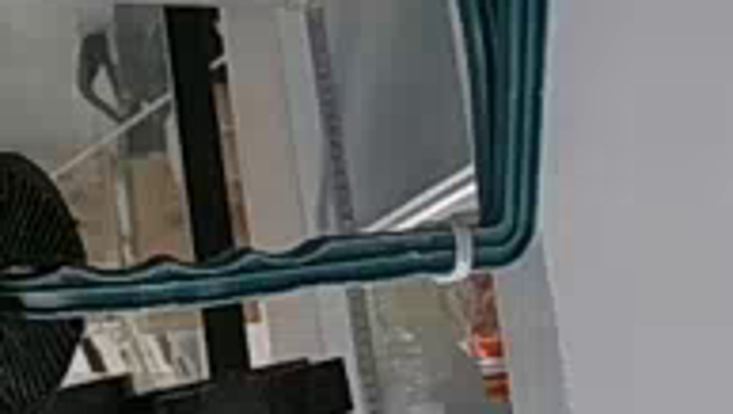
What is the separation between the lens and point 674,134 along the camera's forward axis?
0.327 metres

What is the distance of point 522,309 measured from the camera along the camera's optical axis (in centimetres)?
31.3

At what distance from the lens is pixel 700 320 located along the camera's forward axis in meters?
0.316

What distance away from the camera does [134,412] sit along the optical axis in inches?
14.68

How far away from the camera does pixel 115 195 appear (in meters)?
0.902

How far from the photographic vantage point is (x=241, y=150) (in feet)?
2.786

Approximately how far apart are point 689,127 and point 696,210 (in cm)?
3.3

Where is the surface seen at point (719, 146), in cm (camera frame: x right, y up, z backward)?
(13.8, 2.3, -32.9)

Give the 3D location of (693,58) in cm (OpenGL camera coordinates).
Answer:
(12.8, 5.7, -33.3)

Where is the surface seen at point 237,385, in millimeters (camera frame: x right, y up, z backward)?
(-59, -82, -369)

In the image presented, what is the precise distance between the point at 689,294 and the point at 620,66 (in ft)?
0.302

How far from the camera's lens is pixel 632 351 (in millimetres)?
308

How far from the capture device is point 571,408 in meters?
0.296

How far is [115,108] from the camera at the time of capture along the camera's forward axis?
36.20 inches
